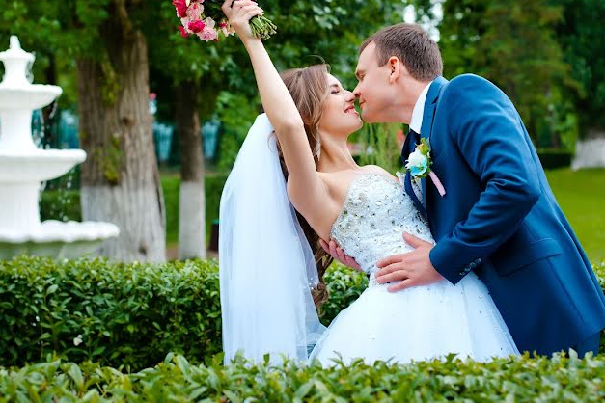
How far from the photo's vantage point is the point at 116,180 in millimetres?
11987

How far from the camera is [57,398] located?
10.3 ft

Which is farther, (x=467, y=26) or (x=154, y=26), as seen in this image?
(x=467, y=26)

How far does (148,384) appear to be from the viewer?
9.69 ft

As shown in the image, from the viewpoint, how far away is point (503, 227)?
339 centimetres

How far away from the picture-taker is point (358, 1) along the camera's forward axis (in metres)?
13.2

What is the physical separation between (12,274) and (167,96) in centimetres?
1878

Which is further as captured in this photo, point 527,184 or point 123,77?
point 123,77

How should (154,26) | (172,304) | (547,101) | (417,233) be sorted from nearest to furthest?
1. (417,233)
2. (172,304)
3. (154,26)
4. (547,101)

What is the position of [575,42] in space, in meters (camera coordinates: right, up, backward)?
(8.60, 5.00, -28.52)

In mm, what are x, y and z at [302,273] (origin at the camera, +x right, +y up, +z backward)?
(1, -327, -4190)

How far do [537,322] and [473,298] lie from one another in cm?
28

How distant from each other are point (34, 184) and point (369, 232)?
7383 mm

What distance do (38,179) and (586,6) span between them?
22.2 m

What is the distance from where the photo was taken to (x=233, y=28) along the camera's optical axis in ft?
12.2

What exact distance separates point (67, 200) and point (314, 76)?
1404 cm

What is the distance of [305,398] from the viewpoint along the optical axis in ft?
9.48

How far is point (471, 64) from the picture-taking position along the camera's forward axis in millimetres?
28912

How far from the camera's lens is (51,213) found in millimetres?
17257

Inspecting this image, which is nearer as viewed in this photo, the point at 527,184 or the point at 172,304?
the point at 527,184

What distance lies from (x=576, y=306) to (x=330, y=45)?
33.0ft

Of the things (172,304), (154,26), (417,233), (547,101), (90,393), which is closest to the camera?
(90,393)

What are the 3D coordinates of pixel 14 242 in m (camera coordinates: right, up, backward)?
(-2.90, -0.41, -9.41)
